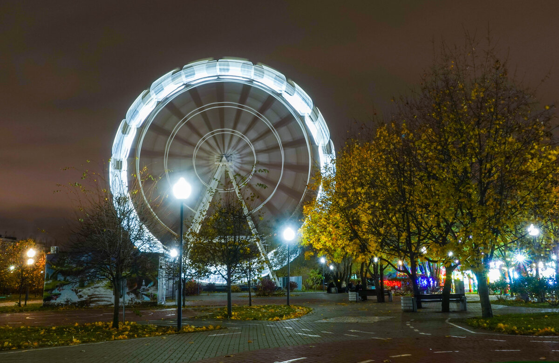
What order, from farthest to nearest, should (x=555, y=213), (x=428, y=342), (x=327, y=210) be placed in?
(x=327, y=210) > (x=555, y=213) > (x=428, y=342)

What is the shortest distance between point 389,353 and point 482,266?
6478mm

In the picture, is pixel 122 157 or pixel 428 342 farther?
pixel 122 157

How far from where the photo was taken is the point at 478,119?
1512 cm

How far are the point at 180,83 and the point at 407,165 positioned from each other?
14.3 m

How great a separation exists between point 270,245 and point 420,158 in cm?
2293

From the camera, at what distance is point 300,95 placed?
27.9 metres

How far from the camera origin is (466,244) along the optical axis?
1455cm

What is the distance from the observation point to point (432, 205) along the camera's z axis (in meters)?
14.9

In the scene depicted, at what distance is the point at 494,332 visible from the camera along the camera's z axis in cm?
1202

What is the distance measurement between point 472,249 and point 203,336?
8123 mm

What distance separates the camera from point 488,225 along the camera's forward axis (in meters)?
14.6

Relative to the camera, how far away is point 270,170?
29469mm

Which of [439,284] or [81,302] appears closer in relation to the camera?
[81,302]

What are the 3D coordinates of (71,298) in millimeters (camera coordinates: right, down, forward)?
(-12169, 6856, 27578)

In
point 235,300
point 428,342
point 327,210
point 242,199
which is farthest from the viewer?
point 235,300

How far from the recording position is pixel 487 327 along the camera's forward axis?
12797 millimetres

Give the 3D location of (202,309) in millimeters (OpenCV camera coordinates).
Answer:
(-3870, 6445, 23750)

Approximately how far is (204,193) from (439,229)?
1548 centimetres

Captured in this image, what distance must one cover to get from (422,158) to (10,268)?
36733 mm

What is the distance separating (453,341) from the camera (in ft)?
34.6

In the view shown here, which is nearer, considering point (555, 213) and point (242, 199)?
point (555, 213)

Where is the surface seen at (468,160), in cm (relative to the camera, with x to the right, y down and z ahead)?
(588, -67, 1464)
